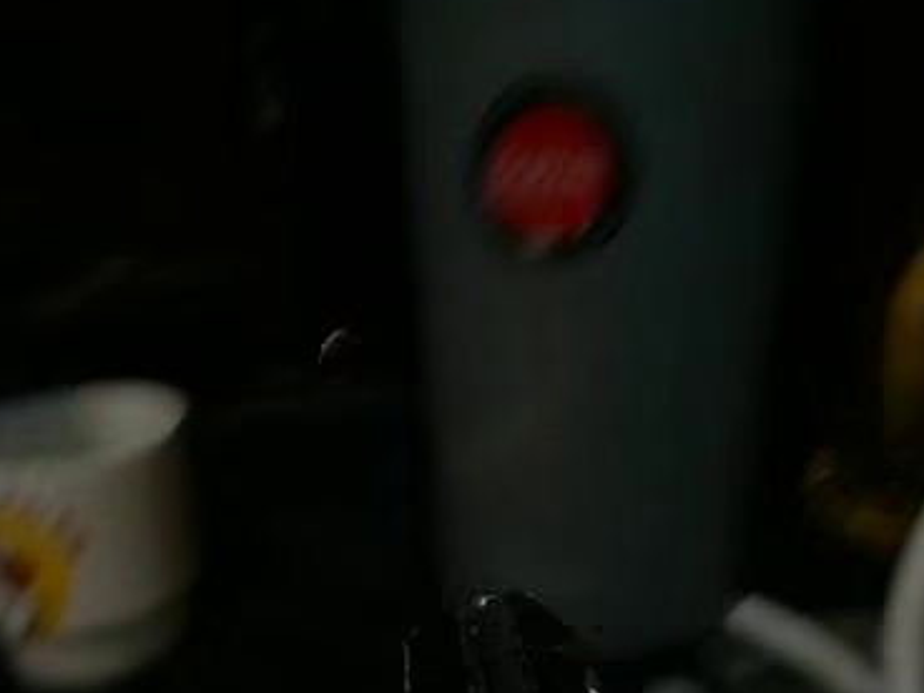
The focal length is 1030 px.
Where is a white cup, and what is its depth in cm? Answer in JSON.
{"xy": [64, 485], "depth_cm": 30.4}
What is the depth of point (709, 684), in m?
0.35
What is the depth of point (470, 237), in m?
0.29
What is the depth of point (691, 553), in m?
0.33
